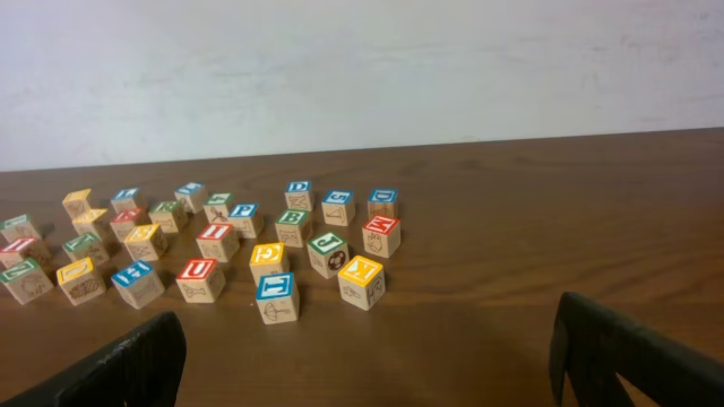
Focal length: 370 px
<question>Rotate the picture so its left edge becomes the top. Is the green-faced cube at (328, 248) now below or above the yellow block at (76, 269)?</question>
<answer>below</answer>
<question>From which side should air be blown at the yellow block at (76, 269) to move it away from the photo's middle, right or left?</question>
<answer>right</answer>
